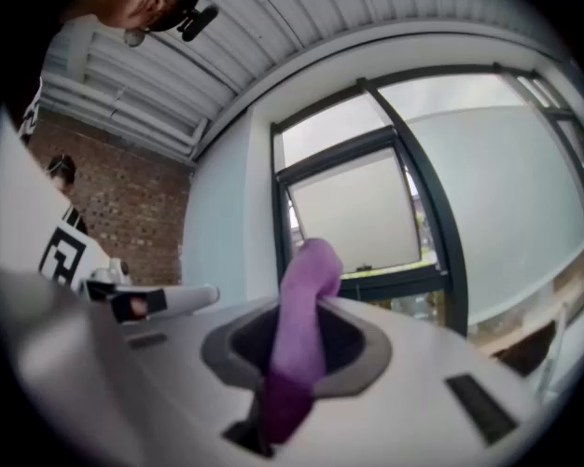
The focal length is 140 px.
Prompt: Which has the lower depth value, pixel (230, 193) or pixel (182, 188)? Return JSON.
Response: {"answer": "pixel (230, 193)"}

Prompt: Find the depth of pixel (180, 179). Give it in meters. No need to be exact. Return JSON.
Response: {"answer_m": 1.23}

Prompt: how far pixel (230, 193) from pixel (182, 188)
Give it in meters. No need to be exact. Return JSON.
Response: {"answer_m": 0.93}

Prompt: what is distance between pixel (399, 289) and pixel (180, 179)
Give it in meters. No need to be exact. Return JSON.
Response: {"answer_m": 2.00}

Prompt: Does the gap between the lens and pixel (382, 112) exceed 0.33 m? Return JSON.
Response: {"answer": true}

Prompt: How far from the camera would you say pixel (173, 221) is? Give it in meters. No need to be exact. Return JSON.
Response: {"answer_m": 1.14}

